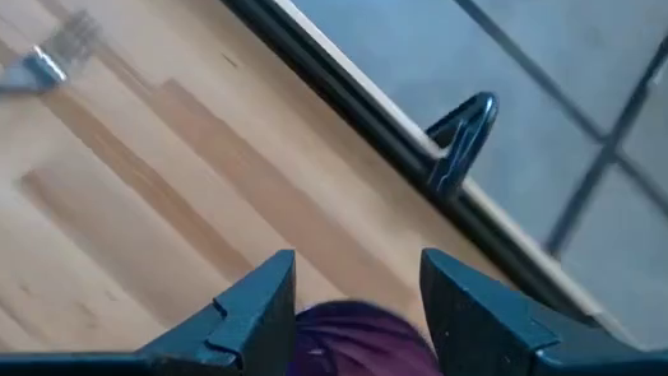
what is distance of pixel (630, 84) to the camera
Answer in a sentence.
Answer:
Pixel (630, 84) appears at a camera distance of 1887 millimeters.
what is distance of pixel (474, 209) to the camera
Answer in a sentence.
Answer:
Pixel (474, 209) appears at a camera distance of 304 millimeters.
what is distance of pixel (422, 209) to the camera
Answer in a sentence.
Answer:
Pixel (422, 209) appears at a camera distance of 313 millimeters.
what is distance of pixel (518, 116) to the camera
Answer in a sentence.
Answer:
Pixel (518, 116) appears at a camera distance of 1600 millimeters.
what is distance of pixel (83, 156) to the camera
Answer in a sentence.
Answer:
Pixel (83, 156) appears at a camera distance of 245 millimeters.
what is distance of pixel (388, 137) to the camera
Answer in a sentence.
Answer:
Pixel (388, 137) appears at a camera distance of 304 millimeters.
